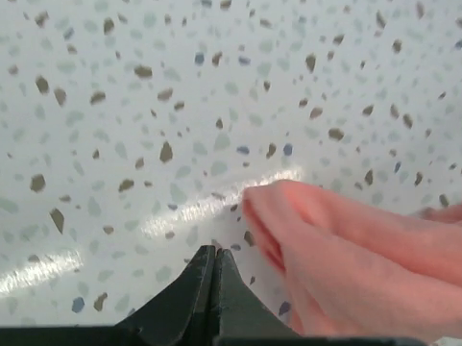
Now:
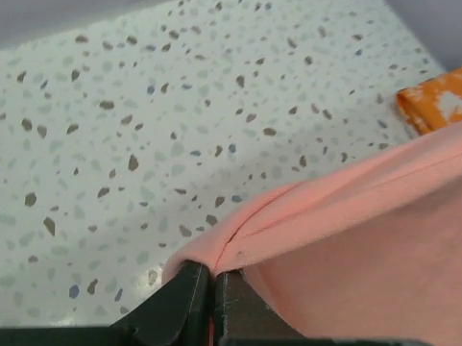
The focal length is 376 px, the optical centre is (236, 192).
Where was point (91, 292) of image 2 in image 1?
[98, 308]
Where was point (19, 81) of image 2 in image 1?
[38, 24]
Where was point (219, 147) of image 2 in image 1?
[272, 146]
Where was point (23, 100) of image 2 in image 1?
[41, 51]
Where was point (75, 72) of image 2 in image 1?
[109, 22]
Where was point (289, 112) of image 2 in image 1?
[363, 112]
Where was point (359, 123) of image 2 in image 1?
[444, 137]
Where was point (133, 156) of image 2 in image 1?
[167, 143]
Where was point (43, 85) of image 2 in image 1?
[67, 34]
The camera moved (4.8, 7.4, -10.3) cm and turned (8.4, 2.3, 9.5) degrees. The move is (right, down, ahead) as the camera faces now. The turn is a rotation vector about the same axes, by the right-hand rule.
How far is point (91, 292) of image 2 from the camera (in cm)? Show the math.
Same point in image 1: (98, 308)
Lens distortion: small
Corrected for the turn = (98, 308) rotated by (-8.4, -2.3, -9.5) degrees = (99, 399)
Parallax in y = 399 - 292 = 107 px
Pixels from centre = 399 - 192 = 207 px
Depth = (focal length * move down - pixels from centre * move ahead) / parallax = (376 * 7.4 - 207 * (-10.3)) / 107 = (2782.4 - (-2132.1)) / 107 = 4914.5 / 107 = 45.9 cm
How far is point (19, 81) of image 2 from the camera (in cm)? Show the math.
Same point in image 1: (38, 24)
Lens distortion: small
Corrected for the turn = (38, 24) rotated by (-8.4, -2.3, -9.5) degrees = (8, 118)
Parallax in y = 118 - 81 = 37 px
Pixels from centre = 118 - 192 = -74 px
Depth = (focal length * move down - pixels from centre * move ahead) / parallax = (376 * 7.4 - (-74) * (-10.3)) / 37 = (2782.4 - 762.2) / 37 = 2020.2 / 37 = 54.6 cm
